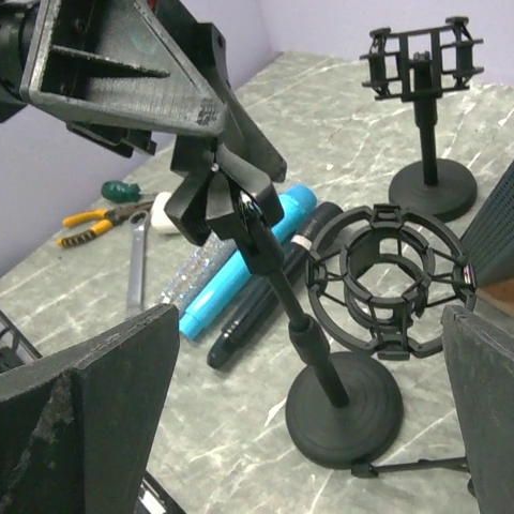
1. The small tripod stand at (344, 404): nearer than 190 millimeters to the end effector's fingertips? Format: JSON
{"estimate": false}
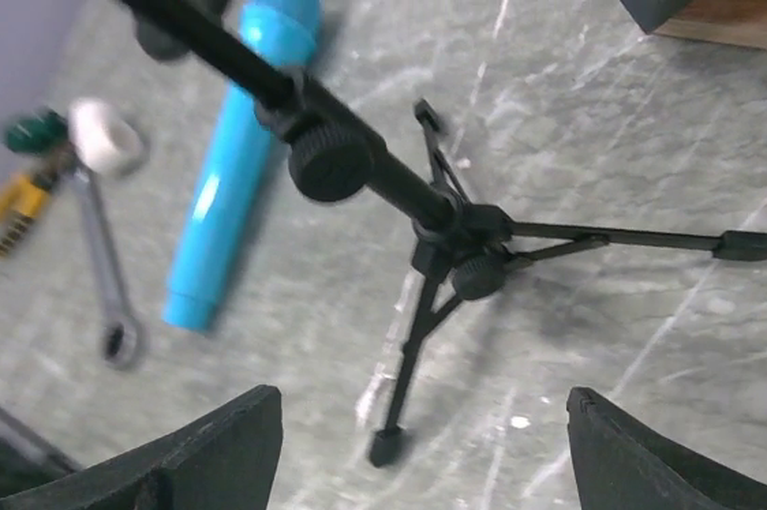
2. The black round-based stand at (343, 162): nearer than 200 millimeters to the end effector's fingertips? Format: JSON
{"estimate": true}
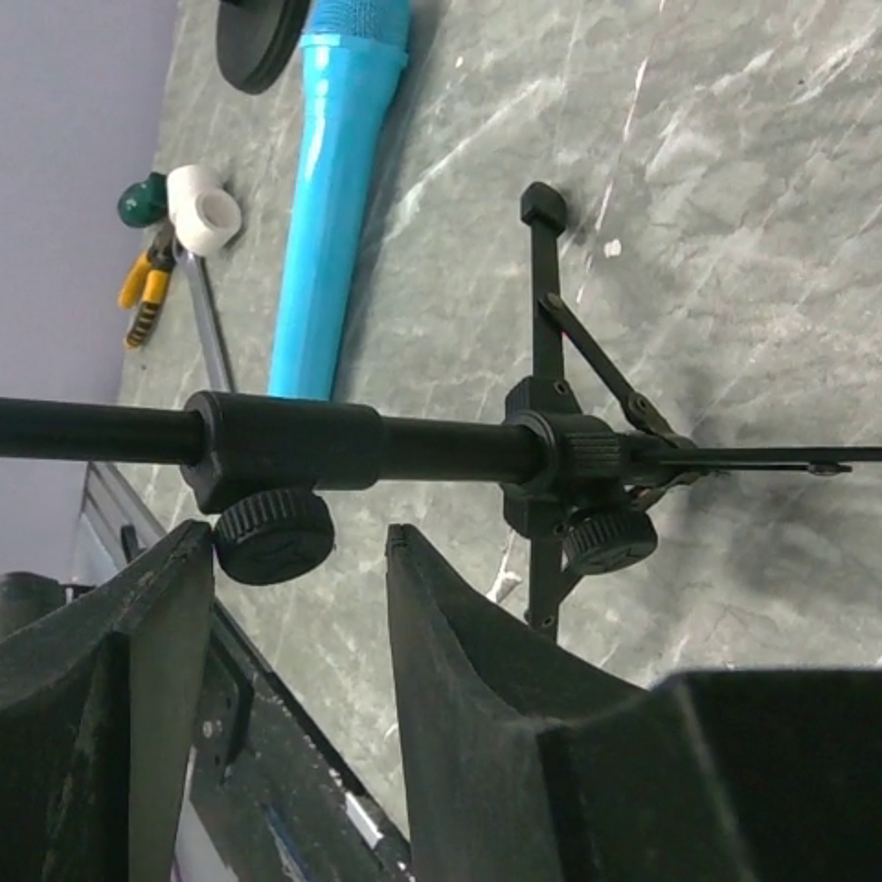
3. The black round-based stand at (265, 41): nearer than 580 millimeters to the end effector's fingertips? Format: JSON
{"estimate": true}
